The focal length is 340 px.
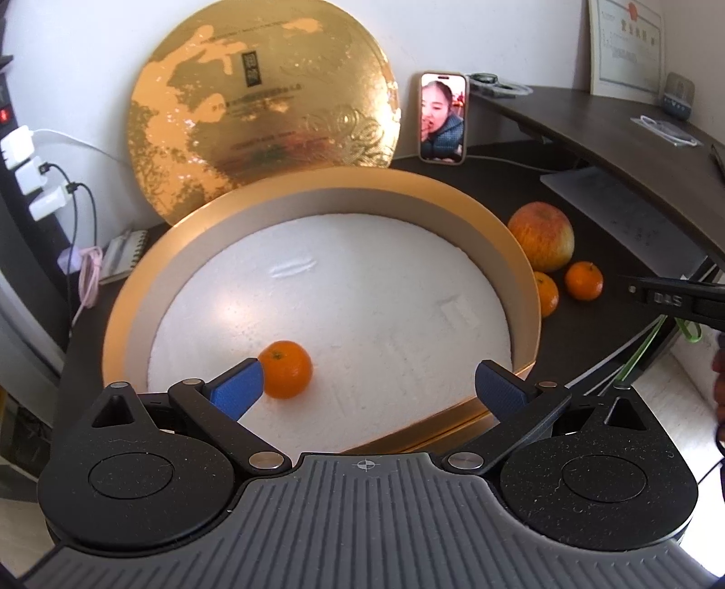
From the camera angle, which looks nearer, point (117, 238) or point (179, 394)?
point (179, 394)

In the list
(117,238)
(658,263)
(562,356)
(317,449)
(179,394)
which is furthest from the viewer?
(117,238)

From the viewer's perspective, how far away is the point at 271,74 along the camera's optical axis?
35.4cm

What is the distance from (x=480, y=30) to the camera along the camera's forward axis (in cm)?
46.1

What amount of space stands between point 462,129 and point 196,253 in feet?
1.492

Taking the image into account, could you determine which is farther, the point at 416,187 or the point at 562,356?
the point at 416,187

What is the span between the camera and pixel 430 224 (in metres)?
0.387

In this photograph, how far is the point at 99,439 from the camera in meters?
0.054

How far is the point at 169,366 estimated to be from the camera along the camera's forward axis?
28.1cm

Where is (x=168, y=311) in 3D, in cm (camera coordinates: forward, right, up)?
(33.1, -22.6, -2.9)

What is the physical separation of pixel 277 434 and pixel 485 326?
0.656 ft

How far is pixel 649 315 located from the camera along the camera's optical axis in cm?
30.0

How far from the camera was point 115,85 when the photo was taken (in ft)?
1.067

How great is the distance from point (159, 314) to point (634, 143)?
0.653 m

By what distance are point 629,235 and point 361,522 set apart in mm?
541

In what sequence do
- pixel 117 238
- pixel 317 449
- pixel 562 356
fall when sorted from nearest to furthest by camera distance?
pixel 317 449 < pixel 562 356 < pixel 117 238

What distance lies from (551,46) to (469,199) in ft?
1.786

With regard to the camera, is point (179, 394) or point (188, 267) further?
point (188, 267)

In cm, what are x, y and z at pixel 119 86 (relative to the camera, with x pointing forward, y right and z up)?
(33.0, -36.9, 29.3)

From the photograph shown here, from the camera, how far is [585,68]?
56.7cm

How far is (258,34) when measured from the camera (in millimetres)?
326

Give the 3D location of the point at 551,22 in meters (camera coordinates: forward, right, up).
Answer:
(0.472, 0.379, 0.549)

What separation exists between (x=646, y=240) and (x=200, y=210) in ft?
2.027
